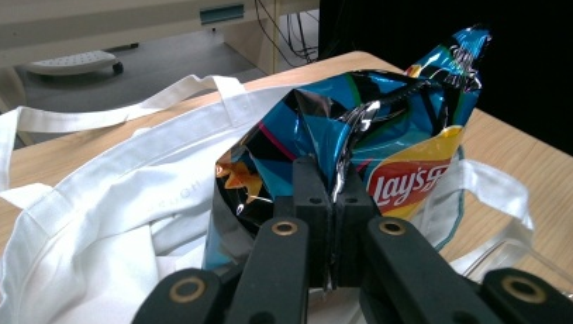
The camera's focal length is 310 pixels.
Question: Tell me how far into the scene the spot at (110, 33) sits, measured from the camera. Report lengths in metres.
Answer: roughly 1.163 metres

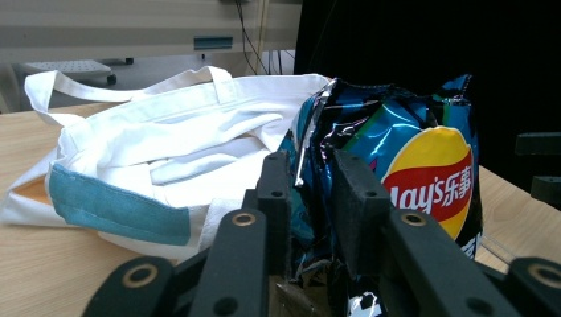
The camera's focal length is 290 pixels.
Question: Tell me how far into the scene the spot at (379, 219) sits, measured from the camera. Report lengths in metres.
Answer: roughly 0.077 metres

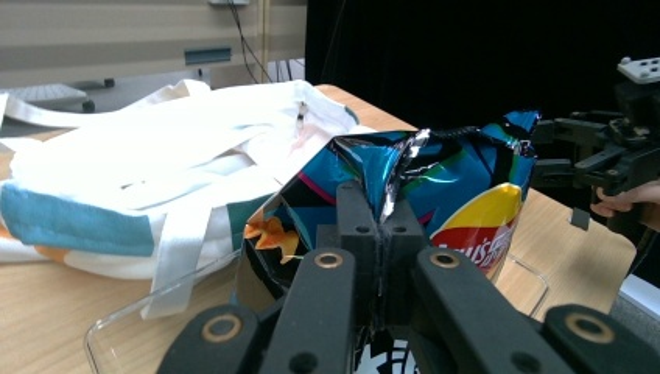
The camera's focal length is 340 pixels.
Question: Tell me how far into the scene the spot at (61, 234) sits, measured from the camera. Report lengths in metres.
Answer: roughly 0.202 metres

